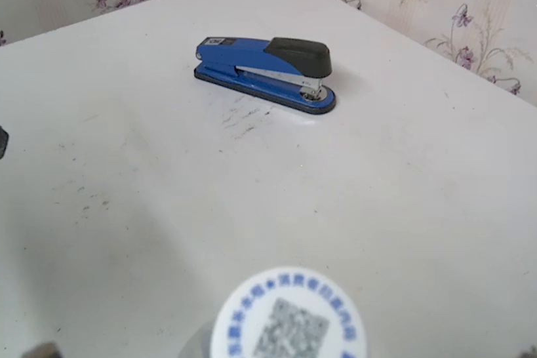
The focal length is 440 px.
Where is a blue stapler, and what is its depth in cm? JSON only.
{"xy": [278, 69], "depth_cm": 43.7}
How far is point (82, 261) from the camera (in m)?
0.319
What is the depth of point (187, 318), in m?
0.290
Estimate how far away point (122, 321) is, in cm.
28.7
